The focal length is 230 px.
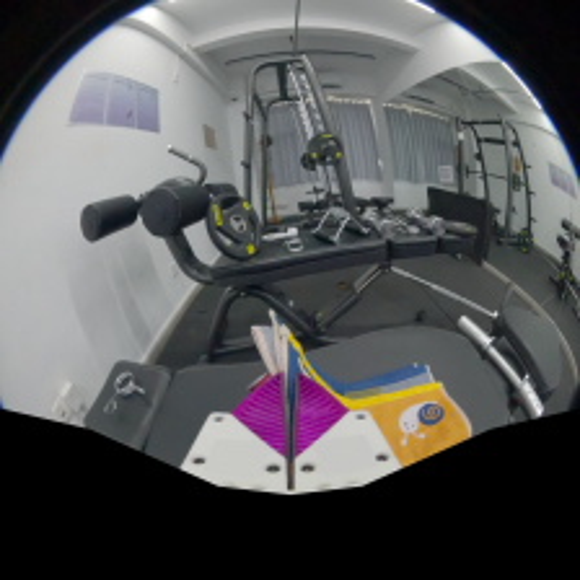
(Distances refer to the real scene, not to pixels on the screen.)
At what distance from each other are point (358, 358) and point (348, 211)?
1.997 m

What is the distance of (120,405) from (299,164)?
464.3 centimetres

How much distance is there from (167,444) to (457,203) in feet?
10.290

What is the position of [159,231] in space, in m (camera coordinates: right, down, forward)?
(-0.362, -0.158, 0.537)

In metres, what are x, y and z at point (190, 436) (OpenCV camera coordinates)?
(-0.167, 0.246, 0.290)

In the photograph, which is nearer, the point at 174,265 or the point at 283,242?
the point at 283,242

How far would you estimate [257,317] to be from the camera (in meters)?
1.558

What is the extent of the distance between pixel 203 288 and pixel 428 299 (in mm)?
1931

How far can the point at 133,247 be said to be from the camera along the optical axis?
3.617 ft

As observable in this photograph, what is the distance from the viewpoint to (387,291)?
1.621m

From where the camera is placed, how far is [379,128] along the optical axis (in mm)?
3584

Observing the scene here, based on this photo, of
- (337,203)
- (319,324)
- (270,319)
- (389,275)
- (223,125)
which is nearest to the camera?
(319,324)

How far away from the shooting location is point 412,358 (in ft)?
1.230

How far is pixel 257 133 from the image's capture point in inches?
125.42

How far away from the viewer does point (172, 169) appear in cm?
151.5

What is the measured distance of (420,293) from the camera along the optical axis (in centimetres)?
152.0

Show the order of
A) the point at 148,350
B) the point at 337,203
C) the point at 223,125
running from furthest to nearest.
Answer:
the point at 223,125
the point at 337,203
the point at 148,350

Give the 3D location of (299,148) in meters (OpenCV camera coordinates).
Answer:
(0.174, -2.777, 3.879)

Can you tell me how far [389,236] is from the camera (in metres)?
0.786

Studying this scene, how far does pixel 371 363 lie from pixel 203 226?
2237 millimetres

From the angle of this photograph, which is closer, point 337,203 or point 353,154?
point 337,203

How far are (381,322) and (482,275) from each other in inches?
55.81

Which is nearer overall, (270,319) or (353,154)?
(270,319)
